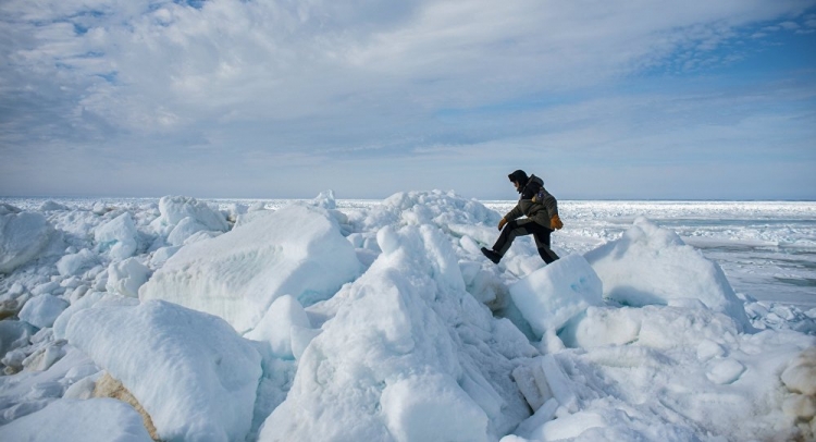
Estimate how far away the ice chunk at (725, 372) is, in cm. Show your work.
Edges: (706, 370), (744, 370)
True size ≈ 24.3 cm
Apparent size = 744 - 706 = 38 px
Focal length ≈ 470 px
Distance = focal length × true size / apparent size = 470 × 24.3 / 38 = 300.6 cm
